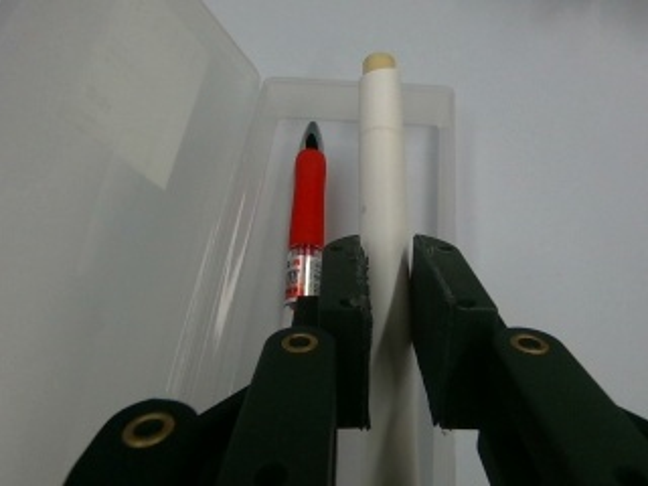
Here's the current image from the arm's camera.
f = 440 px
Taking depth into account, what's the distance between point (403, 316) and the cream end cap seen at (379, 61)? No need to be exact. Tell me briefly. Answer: The distance is about 7 cm.
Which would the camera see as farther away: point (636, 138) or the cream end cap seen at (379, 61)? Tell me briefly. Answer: Point (636, 138), by depth.
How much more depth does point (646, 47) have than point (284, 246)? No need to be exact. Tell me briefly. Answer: Depth difference is 3 cm.
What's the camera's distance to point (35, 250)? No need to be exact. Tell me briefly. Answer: 10 cm.
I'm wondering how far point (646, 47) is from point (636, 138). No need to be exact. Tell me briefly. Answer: ~5 cm
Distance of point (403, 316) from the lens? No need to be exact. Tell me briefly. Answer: Roughly 9 cm.
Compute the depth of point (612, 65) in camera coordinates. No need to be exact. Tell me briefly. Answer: It's roughly 18 cm from the lens.
